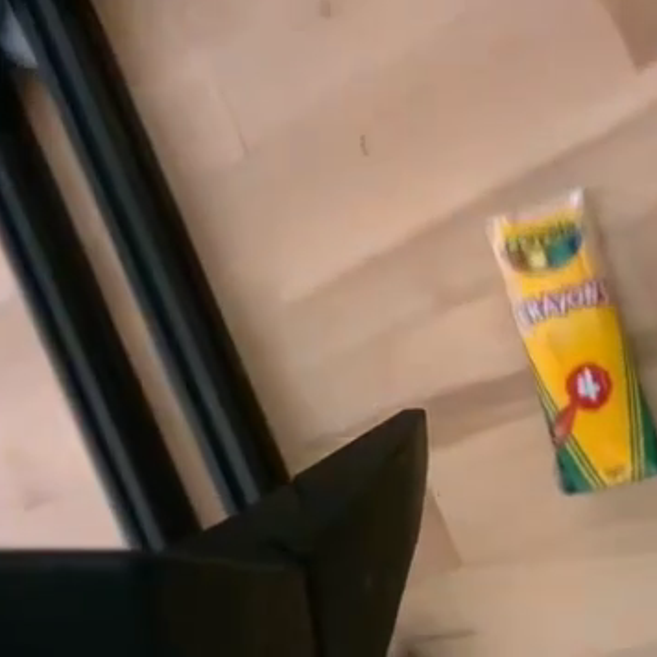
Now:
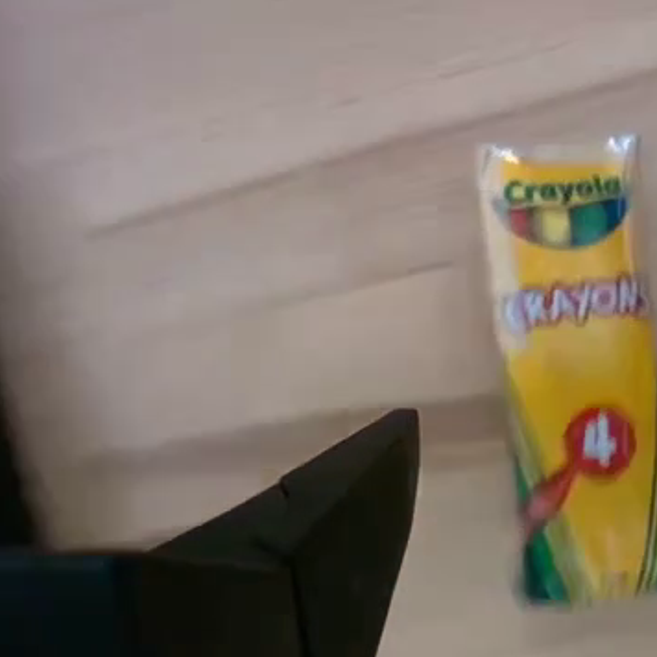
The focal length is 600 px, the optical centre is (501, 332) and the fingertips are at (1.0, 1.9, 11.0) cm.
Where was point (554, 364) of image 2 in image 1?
[552, 343]
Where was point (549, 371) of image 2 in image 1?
[549, 348]
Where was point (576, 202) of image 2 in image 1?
[547, 243]
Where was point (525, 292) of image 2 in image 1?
[526, 303]
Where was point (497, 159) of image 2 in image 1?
[498, 227]
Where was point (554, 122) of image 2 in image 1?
[543, 186]
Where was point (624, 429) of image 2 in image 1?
[602, 375]
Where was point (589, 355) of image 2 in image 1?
[572, 334]
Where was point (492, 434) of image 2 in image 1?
[532, 393]
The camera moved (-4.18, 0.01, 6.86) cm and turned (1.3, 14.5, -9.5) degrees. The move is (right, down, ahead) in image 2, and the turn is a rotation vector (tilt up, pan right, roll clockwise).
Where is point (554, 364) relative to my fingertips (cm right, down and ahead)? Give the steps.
In image 1: (552, 343)
Lens distortion: small
Corrected for the turn = (552, 343) rotated by (-1.3, -14.5, 9.5) degrees = (396, 352)
Parallax in x = 396 - 554 = -158 px
Pixels from centre = 396 - 501 = -105 px
Depth = (focal length × move right - pixels from centre × move ahead) / parallax = (600 × (-4.18) - (-105) × 6.86) / (-158) = (-2508 - (-720.3)) / (-158) = -1787.7 / (-158) = 11.3 cm
Right of the camera = (x - centre x) × depth / focal length = (554 - 501) × 11.3 / 600 = 1.0 cm
Down from the camera = (y - centre y) × depth / focal length = (364 - 332) × 11.3 / 600 = 0.6 cm
From the fingertips = (right, down, depth) - fingertips = (1.0, 0.6, 11.3) - (1.0, 1.9, 11.0) = (0.0, -1.3, 0.3) cm
Would closing now pinch that exact spot? maybe
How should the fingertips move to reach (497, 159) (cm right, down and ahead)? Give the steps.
In image 1: (498, 227)
Lens distortion: small
Corrected for the turn = (498, 227) rotated by (-1.3, -14.5, 9.5) degrees = (361, 226)
Parallax in x = 361 - 497 = -136 px
Pixels from centre = 361 - 501 = -140 px
Depth = (focal length × move right - pixels from centre × move ahead) / parallax = (600 × (-4.18) - (-140) × 6.86) / (-136) = (-2508 - (-960.4)) / (-136) = -1547.6 / (-136) = 11.4 cm
Right of the camera = (x - centre x) × depth / focal length = (497 - 501) × 11.4 / 600 = -0.1 cm
Down from the camera = (y - centre y) × depth / focal length = (159 - 332) × 11.4 / 600 = -3.3 cm
From the fingertips = (right, down, depth) - fingertips = (-0.1, -3.3, 11.4) - (1.0, 1.9, 11.0) = (-1.1, -5.2, 0.4) cm
Would closing now pinch that exact spot? no
